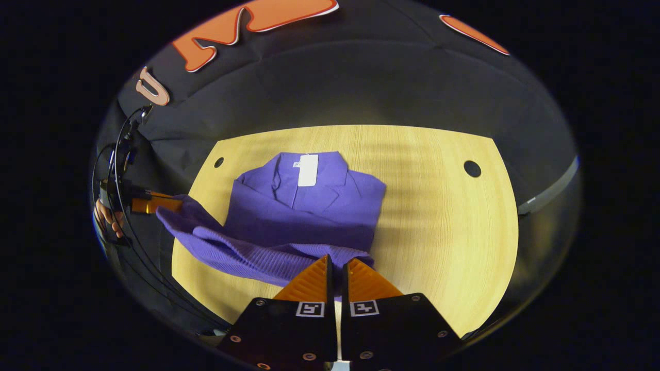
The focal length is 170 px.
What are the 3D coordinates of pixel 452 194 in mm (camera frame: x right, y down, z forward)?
(270, 11, 298)

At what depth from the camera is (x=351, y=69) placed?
23.0cm

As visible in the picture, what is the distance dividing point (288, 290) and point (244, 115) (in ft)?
1.74

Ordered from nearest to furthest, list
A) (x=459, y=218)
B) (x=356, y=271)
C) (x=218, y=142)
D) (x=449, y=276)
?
1. (x=356, y=271)
2. (x=449, y=276)
3. (x=459, y=218)
4. (x=218, y=142)

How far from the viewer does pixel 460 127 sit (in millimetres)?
326

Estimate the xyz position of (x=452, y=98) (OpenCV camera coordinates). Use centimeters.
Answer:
(26.3, -22.6, 23.1)

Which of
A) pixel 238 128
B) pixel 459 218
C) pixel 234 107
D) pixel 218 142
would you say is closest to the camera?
pixel 459 218

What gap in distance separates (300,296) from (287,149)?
461 mm

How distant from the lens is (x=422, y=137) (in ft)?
1.27

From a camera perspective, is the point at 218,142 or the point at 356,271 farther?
the point at 218,142

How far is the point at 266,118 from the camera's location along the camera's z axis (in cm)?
44.2

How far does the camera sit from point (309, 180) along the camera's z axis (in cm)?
38.6

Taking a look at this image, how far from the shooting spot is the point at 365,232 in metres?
0.30

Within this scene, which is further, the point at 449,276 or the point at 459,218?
the point at 459,218

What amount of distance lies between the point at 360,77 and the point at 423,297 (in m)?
0.37

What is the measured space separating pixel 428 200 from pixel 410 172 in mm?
84

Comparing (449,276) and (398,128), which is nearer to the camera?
(449,276)

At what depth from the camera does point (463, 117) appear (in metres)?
0.28

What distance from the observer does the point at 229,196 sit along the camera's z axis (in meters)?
0.44

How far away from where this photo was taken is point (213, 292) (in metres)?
0.29

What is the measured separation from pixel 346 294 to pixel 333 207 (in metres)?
0.26

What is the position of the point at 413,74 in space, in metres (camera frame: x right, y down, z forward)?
(0.154, -0.246, 0.208)

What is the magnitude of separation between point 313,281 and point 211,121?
644mm
